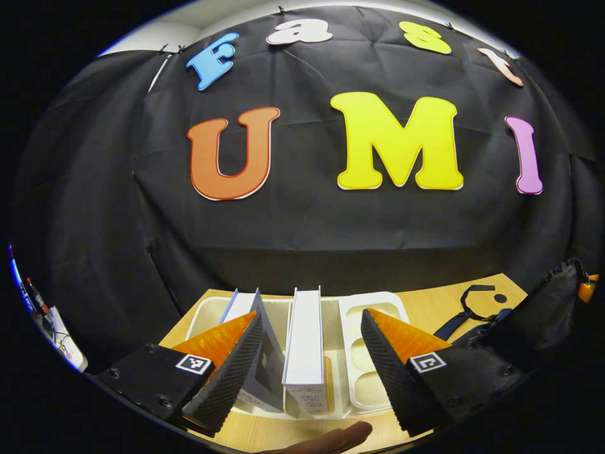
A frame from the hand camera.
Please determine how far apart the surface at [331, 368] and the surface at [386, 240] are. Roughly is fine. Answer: 14 inches
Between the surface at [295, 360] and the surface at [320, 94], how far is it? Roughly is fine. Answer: 23 inches
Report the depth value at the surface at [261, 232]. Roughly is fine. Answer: 21 inches
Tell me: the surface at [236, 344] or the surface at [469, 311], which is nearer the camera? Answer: the surface at [236, 344]
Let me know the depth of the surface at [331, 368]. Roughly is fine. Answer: 12 inches
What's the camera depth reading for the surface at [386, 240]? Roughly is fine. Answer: 19 inches
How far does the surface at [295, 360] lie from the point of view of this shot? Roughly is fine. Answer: 5 inches
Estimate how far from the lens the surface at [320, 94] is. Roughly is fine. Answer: 16 inches
